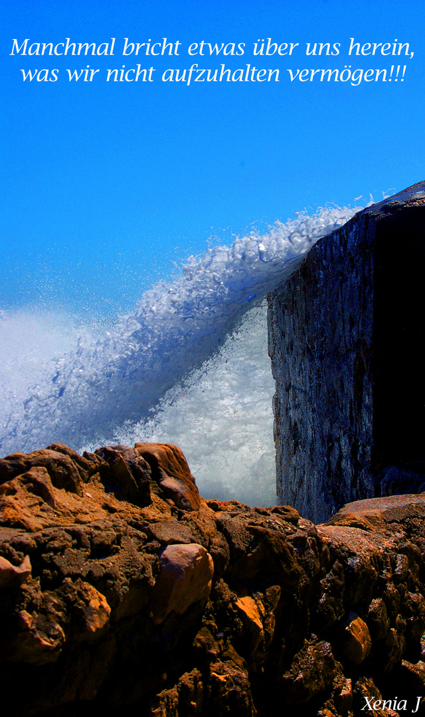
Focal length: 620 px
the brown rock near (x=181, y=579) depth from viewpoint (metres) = 1.6
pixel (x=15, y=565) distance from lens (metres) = 1.4
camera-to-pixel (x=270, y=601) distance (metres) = 1.9
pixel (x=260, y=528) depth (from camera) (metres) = 2.0
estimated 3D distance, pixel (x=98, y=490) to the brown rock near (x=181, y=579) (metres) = 0.4
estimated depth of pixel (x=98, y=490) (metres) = 1.8
